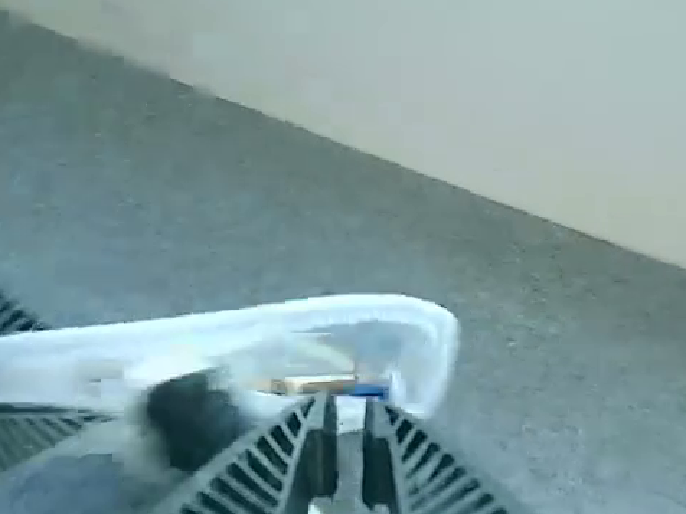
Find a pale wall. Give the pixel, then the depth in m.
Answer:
[564, 85], 0.469 m

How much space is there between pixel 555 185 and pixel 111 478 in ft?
1.279

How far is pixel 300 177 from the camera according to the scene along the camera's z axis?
1.550ft

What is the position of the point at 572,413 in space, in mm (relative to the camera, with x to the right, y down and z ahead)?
(130, 89, 356)

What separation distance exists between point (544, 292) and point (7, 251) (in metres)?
0.326

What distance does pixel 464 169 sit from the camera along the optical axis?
54.6cm

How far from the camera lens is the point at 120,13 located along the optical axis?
586mm

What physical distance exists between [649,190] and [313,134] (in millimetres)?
264

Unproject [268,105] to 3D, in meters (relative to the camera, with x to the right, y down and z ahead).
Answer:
(-0.064, -0.132, 0.582)

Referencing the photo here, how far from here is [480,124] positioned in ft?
1.691

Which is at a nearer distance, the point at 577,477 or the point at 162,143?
the point at 577,477

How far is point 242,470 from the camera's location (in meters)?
0.103

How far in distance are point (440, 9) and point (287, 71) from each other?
144 mm

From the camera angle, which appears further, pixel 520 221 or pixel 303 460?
pixel 520 221

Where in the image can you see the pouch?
(391, 337)

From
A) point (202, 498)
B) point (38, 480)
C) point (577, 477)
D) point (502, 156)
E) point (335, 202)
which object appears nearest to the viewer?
point (202, 498)

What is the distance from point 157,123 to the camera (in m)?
0.494

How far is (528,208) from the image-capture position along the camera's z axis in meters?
0.543

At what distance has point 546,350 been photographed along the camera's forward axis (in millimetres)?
387
